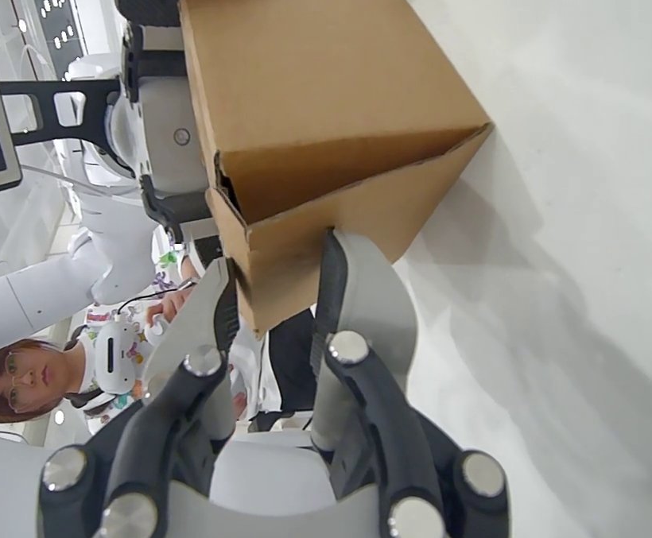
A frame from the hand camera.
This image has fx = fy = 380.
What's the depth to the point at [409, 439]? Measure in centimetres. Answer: 7.0 centimeters
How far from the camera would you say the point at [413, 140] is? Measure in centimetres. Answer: 10.6 centimeters
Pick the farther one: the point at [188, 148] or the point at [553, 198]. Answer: the point at [188, 148]
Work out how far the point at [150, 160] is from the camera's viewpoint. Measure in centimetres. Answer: 18.0 centimeters
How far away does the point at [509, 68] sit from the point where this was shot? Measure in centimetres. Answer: 9.7 centimeters
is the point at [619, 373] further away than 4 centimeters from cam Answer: yep
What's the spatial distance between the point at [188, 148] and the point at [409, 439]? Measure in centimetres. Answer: 17.2 centimeters
